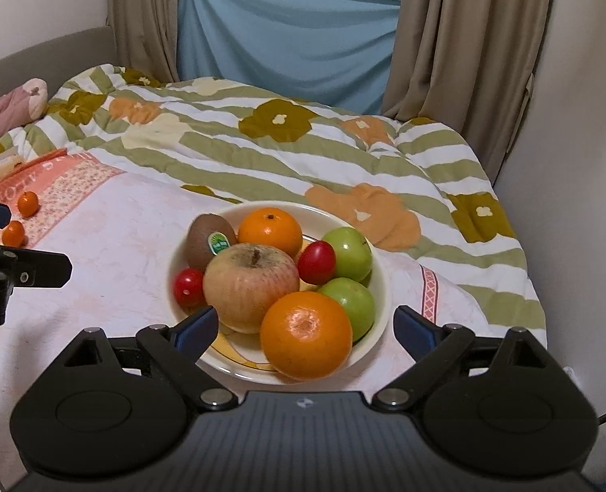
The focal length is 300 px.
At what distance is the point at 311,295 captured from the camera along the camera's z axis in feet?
0.619

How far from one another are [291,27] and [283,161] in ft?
2.928

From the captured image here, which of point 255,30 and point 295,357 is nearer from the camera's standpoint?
point 295,357

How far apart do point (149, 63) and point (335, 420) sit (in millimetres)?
1793

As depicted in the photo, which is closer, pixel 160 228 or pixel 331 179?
pixel 160 228

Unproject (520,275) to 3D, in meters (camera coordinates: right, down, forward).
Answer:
(0.469, 0.068, 0.523)

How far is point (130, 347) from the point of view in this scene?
3.12 inches

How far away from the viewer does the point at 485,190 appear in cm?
80.6

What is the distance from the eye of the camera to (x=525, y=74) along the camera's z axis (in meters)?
0.830

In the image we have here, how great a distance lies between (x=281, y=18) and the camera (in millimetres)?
1146

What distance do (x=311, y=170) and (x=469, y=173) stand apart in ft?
1.725

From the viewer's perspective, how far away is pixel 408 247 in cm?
62.4

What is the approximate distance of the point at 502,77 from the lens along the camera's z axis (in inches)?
35.96

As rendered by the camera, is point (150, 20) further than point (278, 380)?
Yes

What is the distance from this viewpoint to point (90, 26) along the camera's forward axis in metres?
0.981

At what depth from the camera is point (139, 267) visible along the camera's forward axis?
275 millimetres

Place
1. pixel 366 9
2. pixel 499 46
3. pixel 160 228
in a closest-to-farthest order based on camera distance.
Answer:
pixel 160 228
pixel 499 46
pixel 366 9

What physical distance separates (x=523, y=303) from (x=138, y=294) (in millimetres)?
649

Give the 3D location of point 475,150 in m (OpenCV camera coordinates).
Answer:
(0.799, -0.440, 1.182)

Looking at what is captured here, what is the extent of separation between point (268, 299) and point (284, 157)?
678 mm

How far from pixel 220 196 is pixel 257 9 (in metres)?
1.144

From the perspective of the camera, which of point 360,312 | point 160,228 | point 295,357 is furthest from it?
point 160,228

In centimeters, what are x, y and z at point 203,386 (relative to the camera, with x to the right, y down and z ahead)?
(-2.3, 3.3, 6.2)
